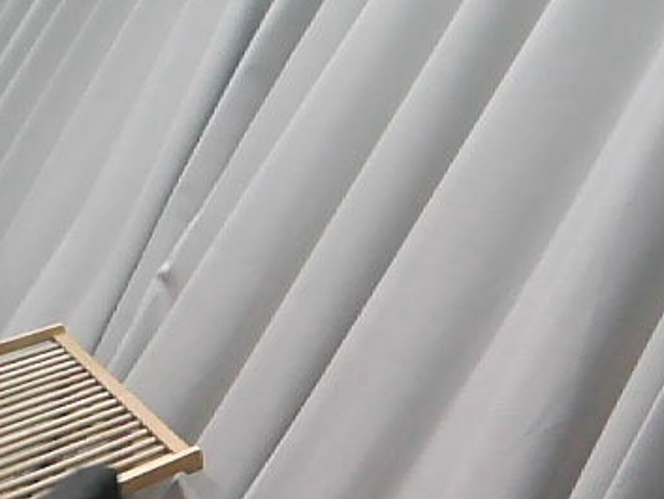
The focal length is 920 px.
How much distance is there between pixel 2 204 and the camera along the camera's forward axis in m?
1.667

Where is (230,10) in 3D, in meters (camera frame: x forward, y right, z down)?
(1.289, -0.135, -0.324)

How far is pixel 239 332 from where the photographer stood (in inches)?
42.11

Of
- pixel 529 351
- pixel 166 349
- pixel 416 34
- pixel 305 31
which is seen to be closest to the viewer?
pixel 529 351

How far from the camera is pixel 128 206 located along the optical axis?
4.372ft

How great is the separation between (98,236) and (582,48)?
0.778 metres

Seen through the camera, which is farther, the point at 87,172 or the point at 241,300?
the point at 87,172

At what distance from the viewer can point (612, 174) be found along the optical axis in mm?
773

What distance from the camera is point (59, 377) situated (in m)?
1.269

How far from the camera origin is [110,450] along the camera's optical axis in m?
1.075

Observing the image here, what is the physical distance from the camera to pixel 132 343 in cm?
122.6

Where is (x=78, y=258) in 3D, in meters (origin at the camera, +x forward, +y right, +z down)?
(1.381, -0.362, 0.014)

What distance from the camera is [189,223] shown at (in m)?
1.247

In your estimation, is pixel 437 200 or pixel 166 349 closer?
pixel 437 200

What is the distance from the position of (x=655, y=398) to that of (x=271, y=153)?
0.577 meters

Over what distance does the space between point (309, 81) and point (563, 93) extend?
0.383 meters

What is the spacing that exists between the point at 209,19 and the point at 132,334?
47.0 cm

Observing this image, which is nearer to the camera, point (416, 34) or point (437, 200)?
point (437, 200)

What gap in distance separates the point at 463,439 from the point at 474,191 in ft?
0.775

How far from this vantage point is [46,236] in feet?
4.973

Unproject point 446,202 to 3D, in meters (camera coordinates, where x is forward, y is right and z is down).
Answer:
(0.900, 0.113, -0.046)

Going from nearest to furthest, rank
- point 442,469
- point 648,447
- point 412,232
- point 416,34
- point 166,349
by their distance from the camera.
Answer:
point 648,447 < point 442,469 < point 412,232 < point 416,34 < point 166,349

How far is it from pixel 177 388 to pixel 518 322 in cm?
44.8
